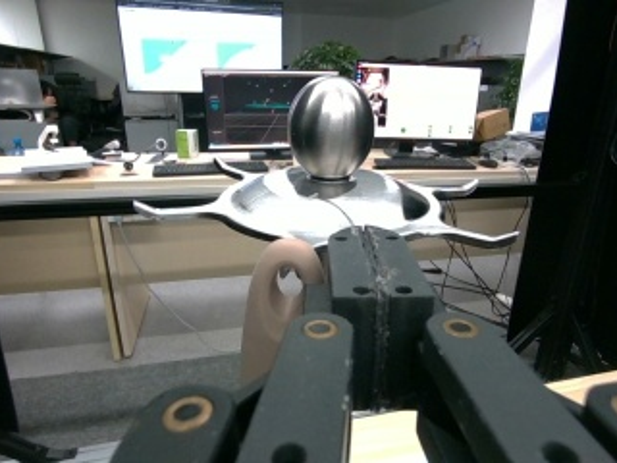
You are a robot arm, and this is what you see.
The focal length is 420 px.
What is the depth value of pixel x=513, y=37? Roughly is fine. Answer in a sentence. Judging by eye, pixel x=513, y=37 is 4.9 m from the camera.
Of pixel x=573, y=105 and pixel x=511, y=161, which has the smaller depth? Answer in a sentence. Of pixel x=573, y=105 and pixel x=511, y=161, the lower depth value goes to pixel x=573, y=105.
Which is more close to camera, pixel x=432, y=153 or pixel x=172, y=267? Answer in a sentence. When pixel x=432, y=153 and pixel x=172, y=267 are compared by distance to the camera, the closer is pixel x=172, y=267.
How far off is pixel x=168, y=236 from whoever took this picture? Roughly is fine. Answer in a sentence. The camera sees pixel x=168, y=236 at a depth of 1.7 m.
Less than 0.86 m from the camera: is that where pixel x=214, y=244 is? No
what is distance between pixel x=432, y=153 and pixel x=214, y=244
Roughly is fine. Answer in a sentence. From pixel x=432, y=153 to pixel x=214, y=244 it is 1.1 m.
